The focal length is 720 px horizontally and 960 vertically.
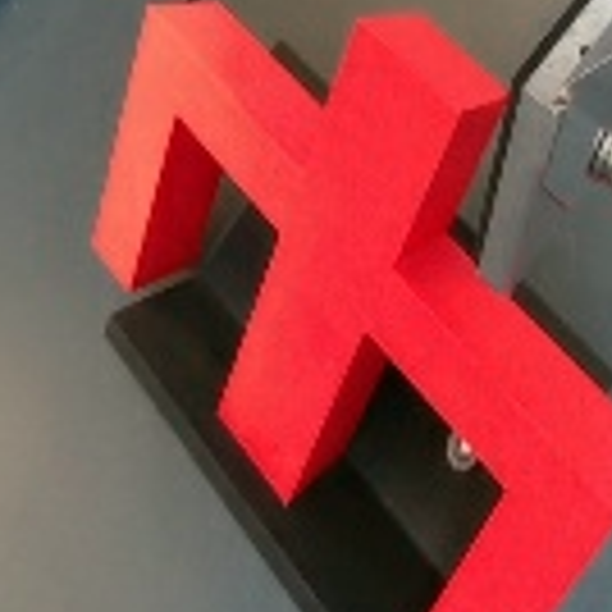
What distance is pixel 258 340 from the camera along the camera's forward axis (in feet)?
0.657

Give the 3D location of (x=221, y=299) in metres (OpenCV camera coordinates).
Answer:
(-0.029, -0.002, 0.249)

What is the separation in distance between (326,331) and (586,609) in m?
0.103

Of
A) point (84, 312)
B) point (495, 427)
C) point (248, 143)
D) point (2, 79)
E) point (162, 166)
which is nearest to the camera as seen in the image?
point (495, 427)

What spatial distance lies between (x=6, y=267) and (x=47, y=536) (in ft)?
0.264

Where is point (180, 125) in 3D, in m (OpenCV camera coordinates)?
(-0.037, -0.040, 0.206)

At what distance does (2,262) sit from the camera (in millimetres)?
277

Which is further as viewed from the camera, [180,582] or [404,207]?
[180,582]

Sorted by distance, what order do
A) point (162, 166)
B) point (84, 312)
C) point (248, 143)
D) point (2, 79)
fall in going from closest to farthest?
point (248, 143) → point (162, 166) → point (84, 312) → point (2, 79)

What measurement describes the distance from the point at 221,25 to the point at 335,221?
0.067m

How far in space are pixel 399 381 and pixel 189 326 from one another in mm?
69

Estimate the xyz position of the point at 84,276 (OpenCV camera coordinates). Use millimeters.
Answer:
(-84, -9, 269)

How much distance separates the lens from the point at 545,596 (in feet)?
0.534

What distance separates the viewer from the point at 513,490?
162mm

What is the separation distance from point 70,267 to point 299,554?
0.130 meters

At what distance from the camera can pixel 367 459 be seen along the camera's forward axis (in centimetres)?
22.9

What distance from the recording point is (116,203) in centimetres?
22.5

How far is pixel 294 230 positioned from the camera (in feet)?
0.604

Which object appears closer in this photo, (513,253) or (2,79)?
(513,253)

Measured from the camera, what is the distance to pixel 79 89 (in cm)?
28.6

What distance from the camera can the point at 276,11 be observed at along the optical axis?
27.5cm

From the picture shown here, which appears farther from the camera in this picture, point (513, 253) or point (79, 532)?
point (79, 532)

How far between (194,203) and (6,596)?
121 millimetres
